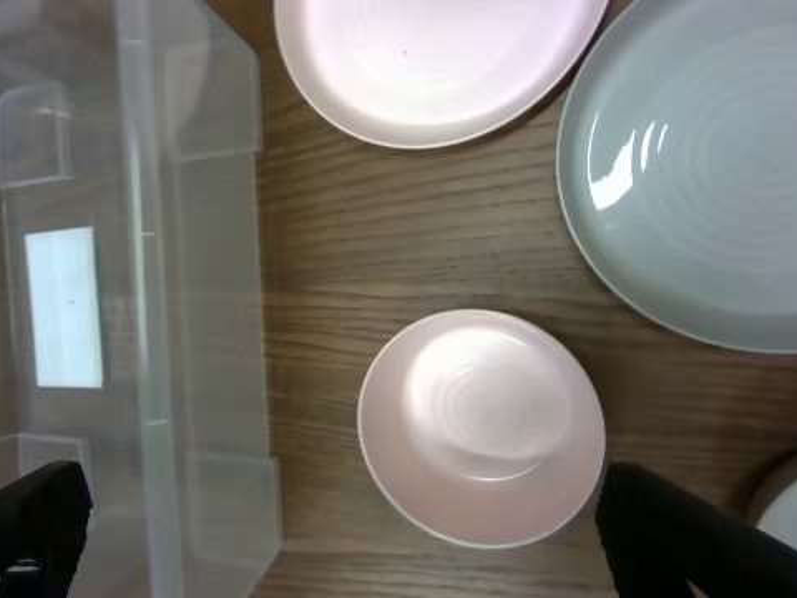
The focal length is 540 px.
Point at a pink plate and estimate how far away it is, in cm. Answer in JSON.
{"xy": [482, 434], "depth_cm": 30.8}
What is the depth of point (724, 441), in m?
0.266
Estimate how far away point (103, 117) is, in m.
0.399
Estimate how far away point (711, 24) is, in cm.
25.9
